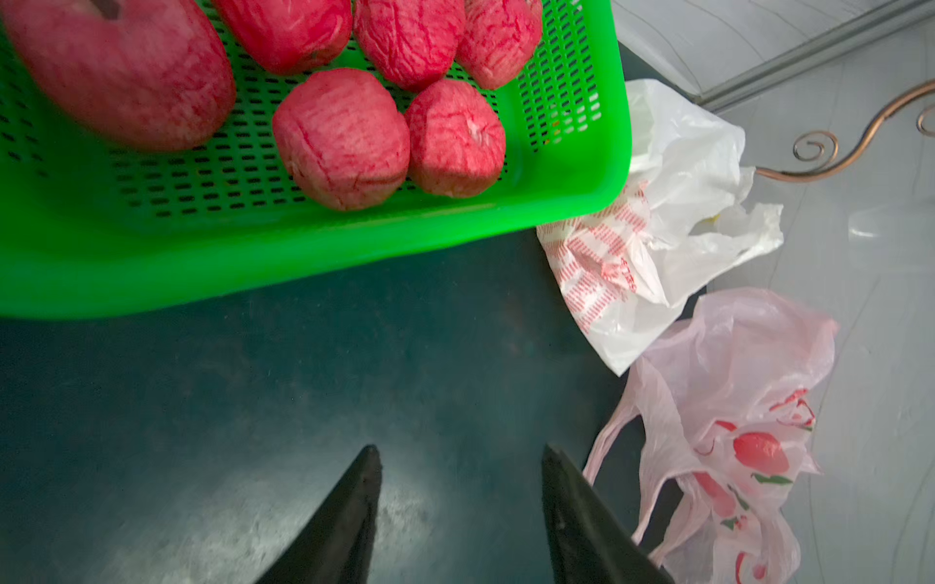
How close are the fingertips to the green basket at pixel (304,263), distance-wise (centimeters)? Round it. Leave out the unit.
10

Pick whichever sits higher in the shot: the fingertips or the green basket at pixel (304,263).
the green basket at pixel (304,263)

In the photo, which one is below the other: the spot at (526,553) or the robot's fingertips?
the spot at (526,553)

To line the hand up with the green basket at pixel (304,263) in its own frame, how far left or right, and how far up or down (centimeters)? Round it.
left by 6 / up by 4

